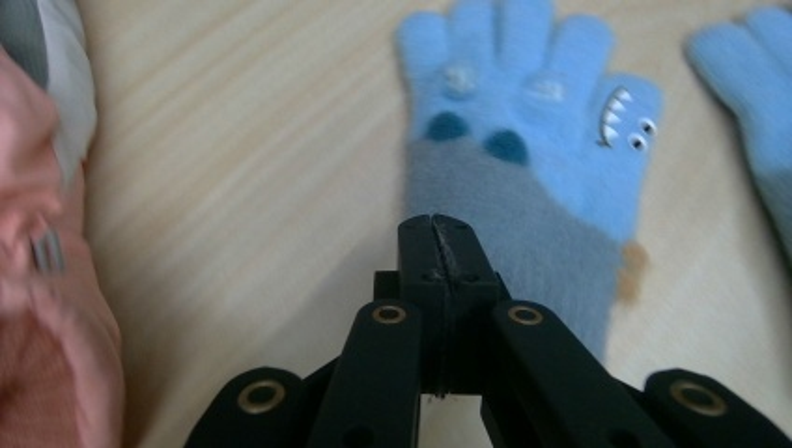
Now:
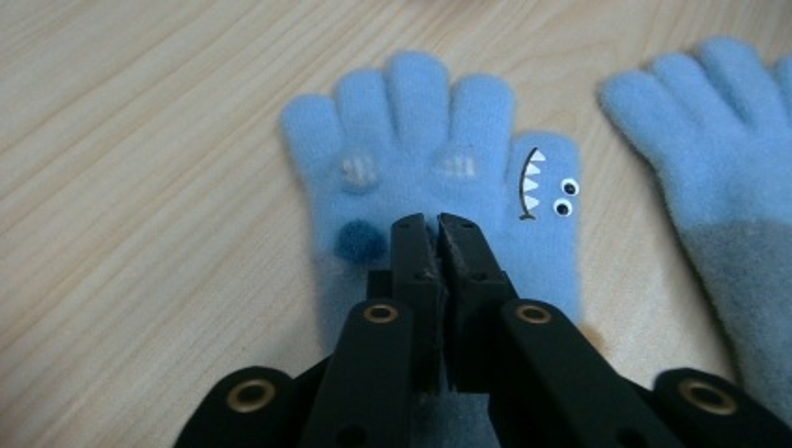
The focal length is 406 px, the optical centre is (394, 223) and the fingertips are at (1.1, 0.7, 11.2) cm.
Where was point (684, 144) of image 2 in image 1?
[771, 94]
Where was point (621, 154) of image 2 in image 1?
[702, 103]
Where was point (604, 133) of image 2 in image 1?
[687, 83]
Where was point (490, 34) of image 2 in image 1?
out of view
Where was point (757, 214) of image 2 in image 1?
out of view
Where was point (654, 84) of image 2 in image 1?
[745, 36]
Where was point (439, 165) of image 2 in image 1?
[531, 86]
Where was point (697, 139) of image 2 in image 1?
[785, 88]
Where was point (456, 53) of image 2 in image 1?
out of view
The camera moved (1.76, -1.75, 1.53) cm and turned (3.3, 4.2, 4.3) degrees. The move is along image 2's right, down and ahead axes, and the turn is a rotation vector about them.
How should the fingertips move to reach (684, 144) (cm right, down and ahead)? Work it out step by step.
Match in image 1: (771, 94)
Lens distortion: small
With the camera's turn undone = (771, 94) rotated by (-3.3, -4.2, -4.3) degrees = (704, 102)
Parallax in y = 102 − 144 = -42 px
Pixels from centre = 102 − 223 = -121 px
Depth = (focal length × move down − pixels from centre × move ahead) / parallax = (406 × (-1.75) − (-121) × 1.53) / (-42) = (-710.5 − (-185.13)) / (-42) = -525.37 / (-42) = 12.5 cm
Right of the camera ≈ 9.1 cm
Down from the camera ≈ -2.5 cm
From the fingertips = (right, down, depth) − fingertips = (9.1, -2.5, 12.5) − (1.1, 0.7, 11.2) = (8.0, -3.2, 1.3) cm
Is that point where the fingertips would close? no
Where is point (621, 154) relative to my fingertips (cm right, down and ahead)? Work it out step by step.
Match in image 1: (702, 103)
Lens distortion: small
With the camera's turn undone = (702, 103) rotated by (-3.3, -4.2, -4.3) degrees = (645, 113)
Parallax in y = 113 − 154 = -41 px
Pixels from centre = 113 − 223 = -110 px
Depth = (focal length × move down − pixels from centre × move ahead) / parallax = (406 × (-1.75) − (-110) × 1.53) / (-41) = (-710.5 − (-168.3)) / (-41) = -542.2 / (-41) = 13.2 cm
Right of the camera = (x − centre x) × depth / focal length = (621 − 394) × 13.2 / 406 = 7.4 cm
Down from the camera = (y − centre y) × depth / focal length = (154 − 223) × 13.2 / 406 = -2.2 cm
From the fingertips = (right, down, depth) − fingertips = (7.4, -2.2, 13.2) − (1.1, 0.7, 11.2) = (6.3, -2.9, 2.0) cm
Is that point where the fingertips would close? no
